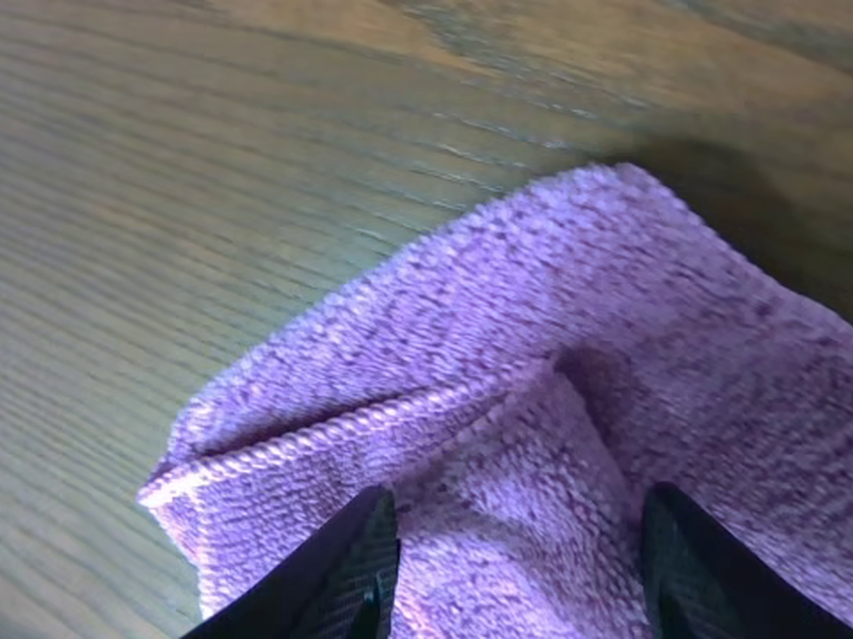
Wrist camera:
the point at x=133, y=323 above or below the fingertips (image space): above
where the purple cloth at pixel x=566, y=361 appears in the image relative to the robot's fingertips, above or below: above
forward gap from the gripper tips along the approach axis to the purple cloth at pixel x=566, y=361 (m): 0.017
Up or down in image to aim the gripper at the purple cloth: up
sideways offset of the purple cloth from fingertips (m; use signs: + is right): +0.010
